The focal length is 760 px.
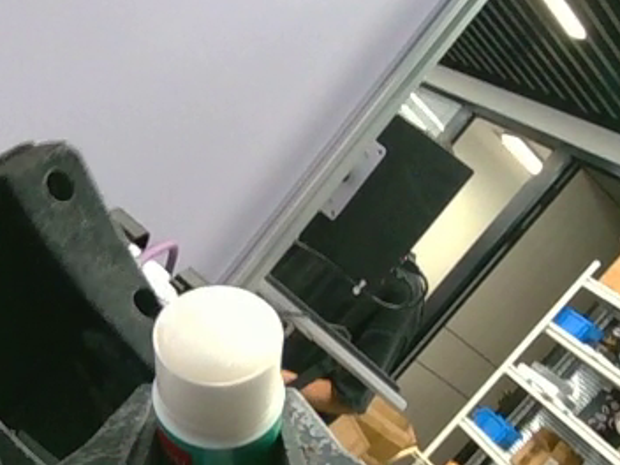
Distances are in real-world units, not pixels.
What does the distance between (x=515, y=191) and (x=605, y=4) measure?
4.408 ft

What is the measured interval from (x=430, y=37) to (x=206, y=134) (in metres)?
0.267

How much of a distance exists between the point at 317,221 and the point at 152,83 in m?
0.343

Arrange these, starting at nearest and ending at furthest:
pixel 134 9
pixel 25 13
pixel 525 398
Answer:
pixel 25 13, pixel 134 9, pixel 525 398

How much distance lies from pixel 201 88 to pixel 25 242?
65.0 centimetres

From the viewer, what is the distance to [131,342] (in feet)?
0.540

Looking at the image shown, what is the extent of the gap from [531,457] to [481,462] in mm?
318

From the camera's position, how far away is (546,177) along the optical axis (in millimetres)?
4855

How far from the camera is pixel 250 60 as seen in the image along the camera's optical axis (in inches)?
31.92

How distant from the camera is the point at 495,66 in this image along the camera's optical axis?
17.603ft

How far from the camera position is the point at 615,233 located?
15.110ft

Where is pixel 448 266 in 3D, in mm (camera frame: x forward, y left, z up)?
(4903, -856, -226)

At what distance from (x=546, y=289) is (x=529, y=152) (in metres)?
0.935

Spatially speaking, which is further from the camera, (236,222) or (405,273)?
(405,273)

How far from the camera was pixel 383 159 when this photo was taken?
1.023m

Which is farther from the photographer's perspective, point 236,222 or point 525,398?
point 525,398

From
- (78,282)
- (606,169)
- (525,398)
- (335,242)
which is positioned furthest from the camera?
(606,169)

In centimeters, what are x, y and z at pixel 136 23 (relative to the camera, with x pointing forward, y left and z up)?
(74.2, 17.0, 20.1)

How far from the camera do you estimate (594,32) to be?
4.159 metres

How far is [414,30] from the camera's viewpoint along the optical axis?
88.7cm

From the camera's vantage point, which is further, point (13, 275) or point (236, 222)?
point (236, 222)

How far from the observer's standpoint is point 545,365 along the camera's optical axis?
4444 millimetres

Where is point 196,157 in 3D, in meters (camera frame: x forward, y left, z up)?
(0.823, 0.124, 0.080)
